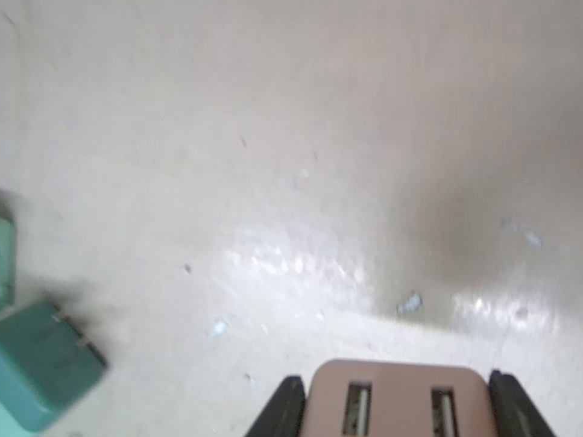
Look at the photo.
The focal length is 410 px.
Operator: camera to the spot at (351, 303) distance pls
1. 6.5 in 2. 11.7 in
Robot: 1.
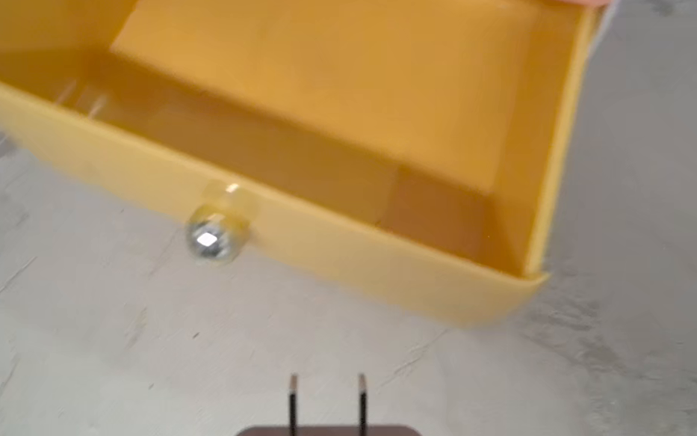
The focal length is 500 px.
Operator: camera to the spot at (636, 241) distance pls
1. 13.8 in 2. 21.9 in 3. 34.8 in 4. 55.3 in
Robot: 1.
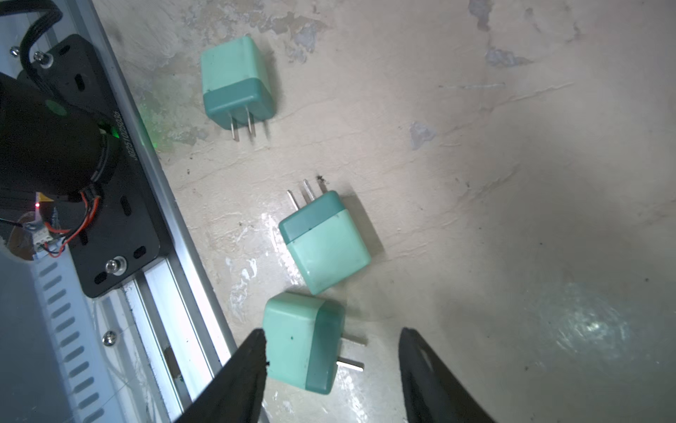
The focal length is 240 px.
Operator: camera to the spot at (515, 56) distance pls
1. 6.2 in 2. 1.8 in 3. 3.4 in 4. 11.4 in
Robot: 1.
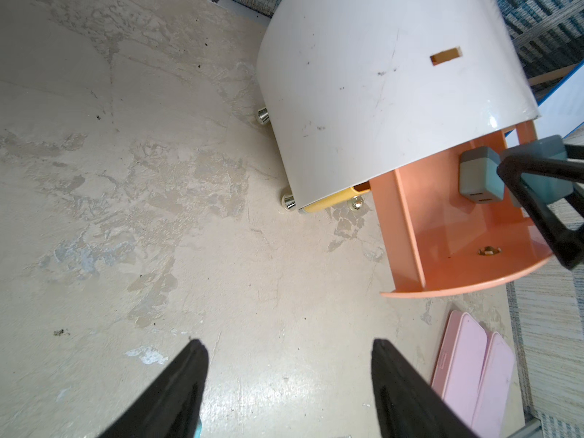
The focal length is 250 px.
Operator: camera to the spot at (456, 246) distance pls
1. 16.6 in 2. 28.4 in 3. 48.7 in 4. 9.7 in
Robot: 4.
